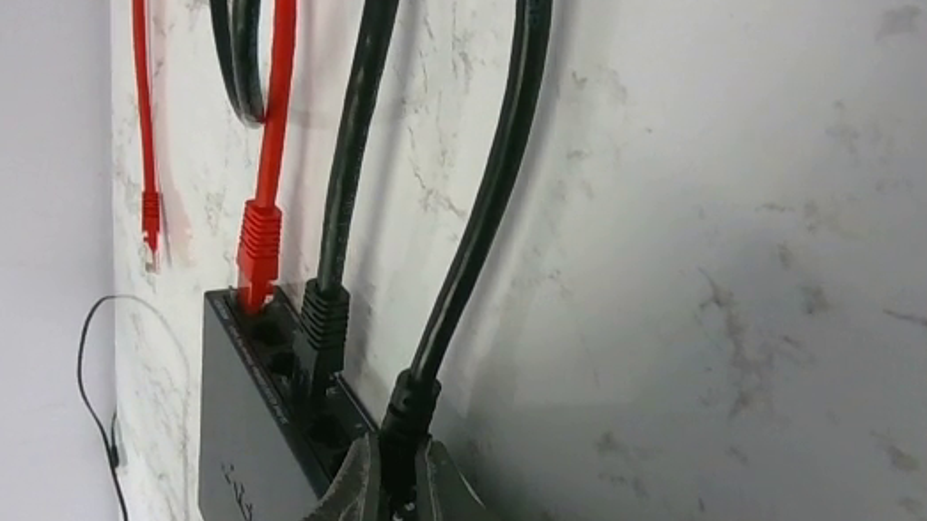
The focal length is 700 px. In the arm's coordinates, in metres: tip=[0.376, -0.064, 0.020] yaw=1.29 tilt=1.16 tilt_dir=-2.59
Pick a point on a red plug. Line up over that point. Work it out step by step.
Red plug: at (259, 248)
Where the gripper would land: (402, 454)
Offset right in the image ≈ -0.076 m
Offset up in the image ≈ 0.040 m
Image right, in the arm's axes = (cos(yaw), sin(yaw)) = (cos(1.29), sin(1.29)) = (0.277, 0.961)
Image up, in the arm's axes = (-sin(yaw), cos(yaw)) = (-0.961, 0.277)
Move = offset right · image right + offset up · image up = -0.076 · (0.277, 0.961) + 0.040 · (-0.961, 0.277) = (-0.059, -0.062) m
New position = tip + move = (0.376, -0.064) + (-0.059, -0.062) = (0.317, -0.126) m
Distance to move = √((-0.059)² + (-0.062)²) = 0.086 m
Lined up before moving (within 0.02 m)? 0.086 ≥ 0.02, so no
